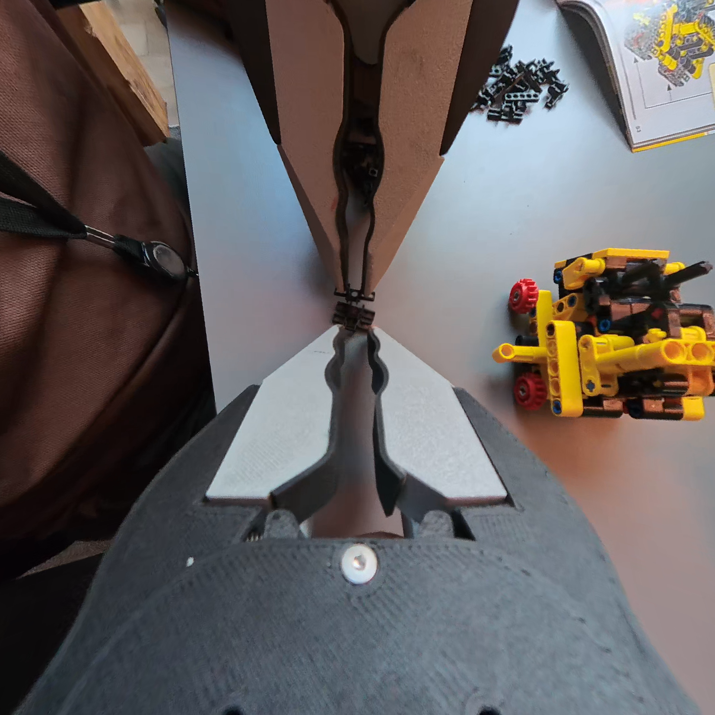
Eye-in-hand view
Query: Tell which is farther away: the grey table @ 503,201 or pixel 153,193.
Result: It would be pixel 153,193.
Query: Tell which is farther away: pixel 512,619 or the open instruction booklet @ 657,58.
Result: It would be the open instruction booklet @ 657,58.
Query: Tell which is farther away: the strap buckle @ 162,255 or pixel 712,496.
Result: It would be the strap buckle @ 162,255.
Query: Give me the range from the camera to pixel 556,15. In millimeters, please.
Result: Maybe 200 millimeters.
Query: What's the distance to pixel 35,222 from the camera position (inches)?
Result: It's 6.0 inches away.
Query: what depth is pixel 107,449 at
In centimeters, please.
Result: I'd say 22.5 centimeters.
